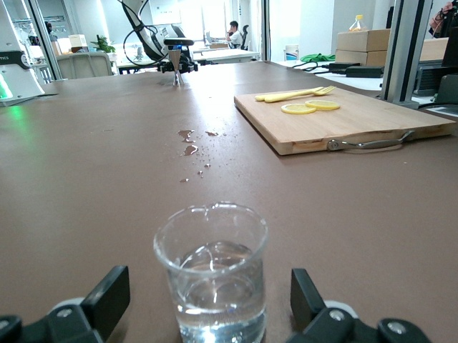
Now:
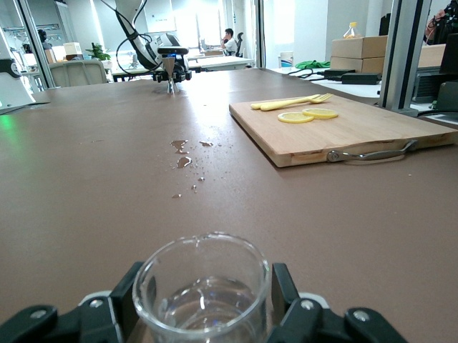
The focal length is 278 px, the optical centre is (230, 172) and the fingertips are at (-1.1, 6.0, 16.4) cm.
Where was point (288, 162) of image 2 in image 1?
[289, 150]
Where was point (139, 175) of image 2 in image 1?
[148, 161]
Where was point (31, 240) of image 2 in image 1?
[45, 221]
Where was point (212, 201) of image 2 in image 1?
[217, 185]
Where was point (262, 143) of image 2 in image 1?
[265, 133]
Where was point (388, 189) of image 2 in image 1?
[383, 175]
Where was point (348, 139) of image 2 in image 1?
[348, 129]
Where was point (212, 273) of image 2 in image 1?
[219, 238]
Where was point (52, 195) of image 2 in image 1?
[65, 180]
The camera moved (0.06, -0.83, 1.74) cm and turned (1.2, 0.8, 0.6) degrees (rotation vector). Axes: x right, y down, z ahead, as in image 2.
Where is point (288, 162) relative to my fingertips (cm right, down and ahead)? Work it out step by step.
Match in image 1: (289, 150)
Lens distortion: small
With the camera's turn undone = (289, 150) rotated by (-1.2, -0.8, -0.6) degrees = (285, 155)
Disparity in y = 155 - 162 = -7 px, too small to triangulate
Depth by eye ~ 31.7 cm
Right of the camera = (x - centre x) * depth / focal length = (288 - 230) * 31.7 / 278 = 6.6 cm
Down from the camera = (y - centre y) * depth / focal length = (162 - 172) * 31.7 / 278 = -1.1 cm
From the fingertips = (right, down, depth) - fingertips = (6.6, -1.1, 31.7) - (-1.1, 6.0, 16.4) = (7.7, -7.1, 15.3) cm
If I closed now, would that point be between the fingertips? no
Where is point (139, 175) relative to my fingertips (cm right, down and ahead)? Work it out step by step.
Match in image 1: (148, 161)
Lens distortion: small
With the camera's turn undone = (148, 161) rotated by (-1.2, -0.8, -0.6) degrees = (144, 168)
Disparity in y = 168 - 175 = -7 px, too small to triangulate
Depth by eye ~ 33.5 cm
Right of the camera = (x - centre x) * depth / focal length = (139 - 230) * 33.5 / 278 = -11.0 cm
Down from the camera = (y - centre y) * depth / focal length = (175 - 172) * 33.5 / 278 = 0.4 cm
From the fingertips = (right, down, depth) - fingertips = (-11.0, 0.4, 33.5) - (-1.1, 6.0, 16.4) = (-9.9, -5.6, 17.1) cm
If I closed now, would that point be between the fingertips? no
